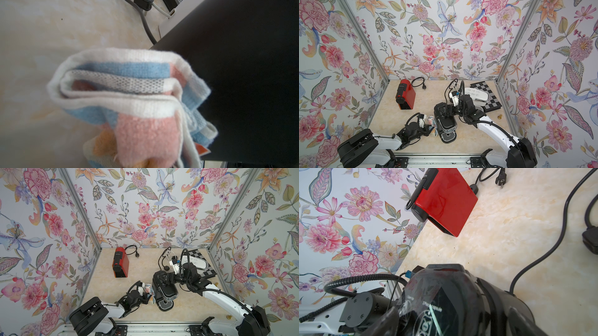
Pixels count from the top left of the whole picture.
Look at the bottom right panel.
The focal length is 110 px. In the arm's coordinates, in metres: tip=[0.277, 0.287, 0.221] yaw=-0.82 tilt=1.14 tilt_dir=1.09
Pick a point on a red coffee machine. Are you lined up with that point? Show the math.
Red coffee machine: pixel (445, 199)
Spot straight below the gripper: (512, 322)
Gap right in the image ≈ -0.098 m
Gap up in the image ≈ 0.340 m
Image right, in the arm's axes = (cos(yaw), sin(yaw)) = (cos(-0.82), sin(-0.82)) = (0.682, -0.731)
Image up, in the arm's axes = (-sin(yaw), cos(yaw)) = (0.731, 0.682)
Move = gap right × image right + gap up × image up = -0.098 × (0.682, -0.731) + 0.340 × (0.731, 0.682) = (0.182, 0.304) m
Goal = tip + move = (0.277, 0.287) + (0.182, 0.304) = (0.459, 0.591) m
Length of the move = √(0.182² + 0.304²) = 0.354 m
Lined up (within 0.02 m)? 0.354 ≥ 0.02, so no
